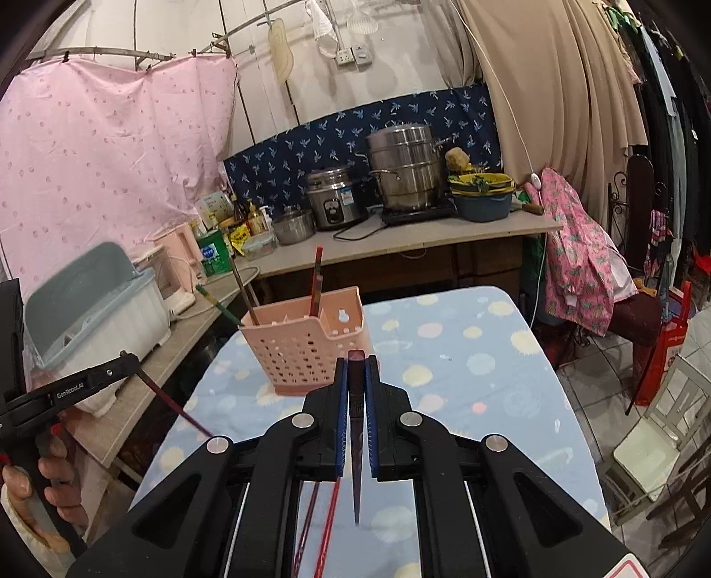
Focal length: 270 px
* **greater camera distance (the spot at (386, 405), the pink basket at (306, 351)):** the pink basket at (306, 351)
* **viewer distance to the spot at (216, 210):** 1241mm
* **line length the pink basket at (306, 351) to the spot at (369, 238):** 638mm
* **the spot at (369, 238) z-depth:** 947mm
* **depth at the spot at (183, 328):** 642mm
